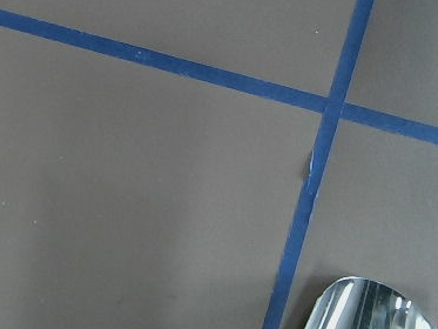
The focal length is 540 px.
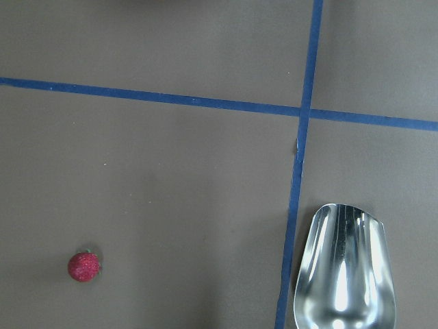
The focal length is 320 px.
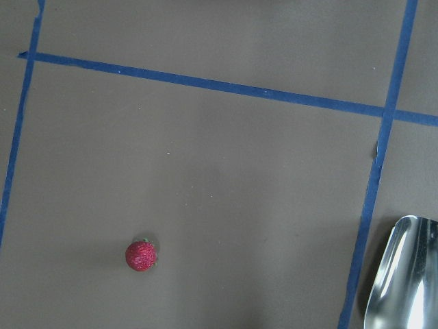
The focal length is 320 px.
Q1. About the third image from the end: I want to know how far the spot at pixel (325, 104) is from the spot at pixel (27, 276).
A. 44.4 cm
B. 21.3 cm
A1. B

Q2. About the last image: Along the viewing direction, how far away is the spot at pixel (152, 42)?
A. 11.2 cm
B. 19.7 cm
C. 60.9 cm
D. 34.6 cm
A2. D

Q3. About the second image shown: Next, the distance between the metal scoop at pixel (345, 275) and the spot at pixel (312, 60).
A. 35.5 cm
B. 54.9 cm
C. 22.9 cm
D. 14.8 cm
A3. C

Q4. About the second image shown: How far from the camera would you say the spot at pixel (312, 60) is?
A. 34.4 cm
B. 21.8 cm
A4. A

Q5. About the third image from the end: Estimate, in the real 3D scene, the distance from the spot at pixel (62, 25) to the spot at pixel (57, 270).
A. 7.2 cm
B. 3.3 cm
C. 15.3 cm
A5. C

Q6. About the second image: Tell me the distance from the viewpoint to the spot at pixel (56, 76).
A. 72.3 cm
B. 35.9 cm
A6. B

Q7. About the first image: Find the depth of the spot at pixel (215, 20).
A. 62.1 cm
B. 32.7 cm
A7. B

